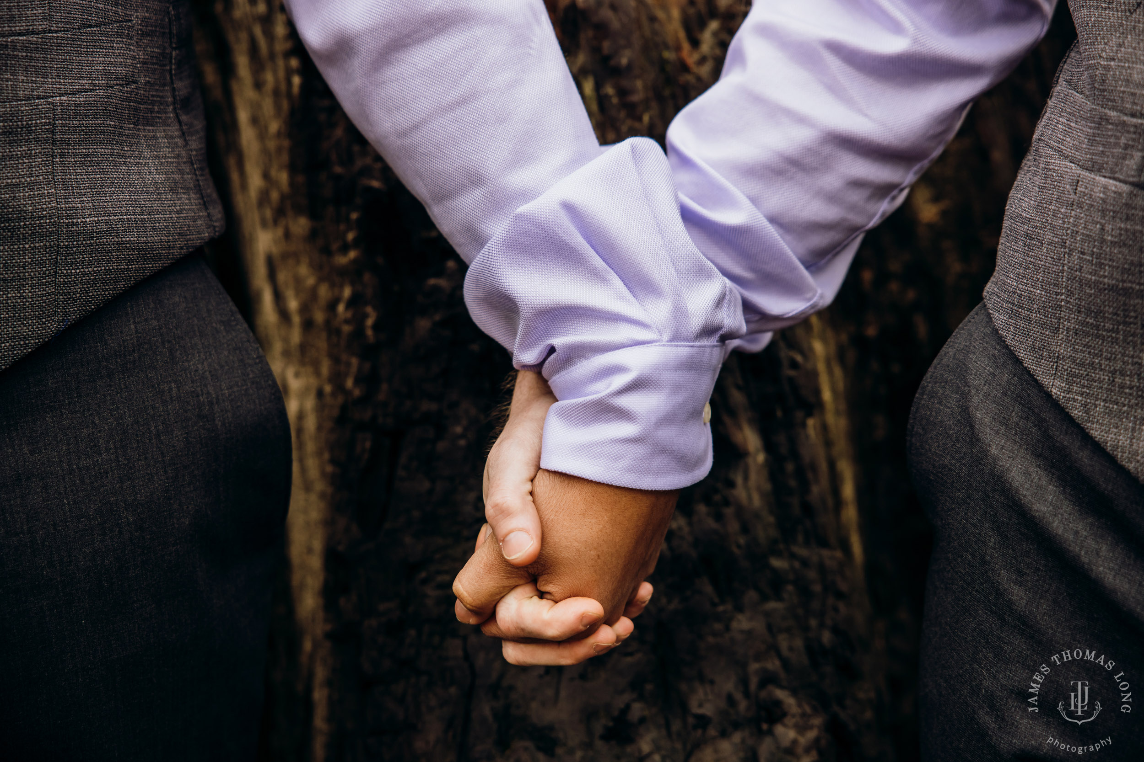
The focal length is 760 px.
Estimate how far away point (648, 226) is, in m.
0.40
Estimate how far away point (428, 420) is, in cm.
55.9
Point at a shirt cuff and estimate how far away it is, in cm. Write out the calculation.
Position in the image: (634, 417)
Endpoints: (542, 449), (714, 385)
Size in the image = sqrt((714 - 542)^2 + (449 - 385)^2) = 184 px
Real size ≈ 9.5 cm
Depth = focal length * real size / size in the image = 760 * 9.5 / 184 = 39.2 cm
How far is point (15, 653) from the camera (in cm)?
36.7
